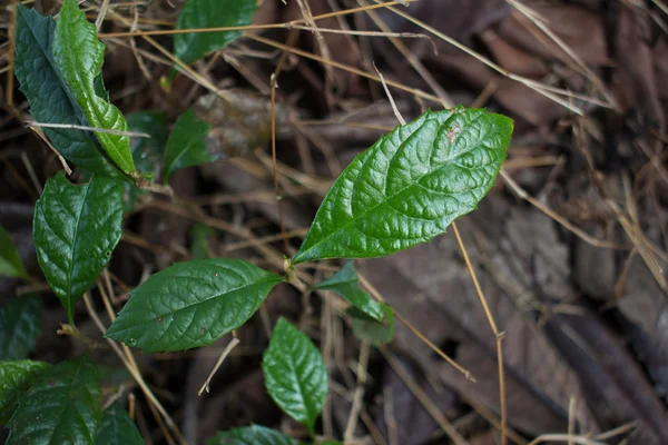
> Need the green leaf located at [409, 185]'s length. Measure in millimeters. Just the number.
80
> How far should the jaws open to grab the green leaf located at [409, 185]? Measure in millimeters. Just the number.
34
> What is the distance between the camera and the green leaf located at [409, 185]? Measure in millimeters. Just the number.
226
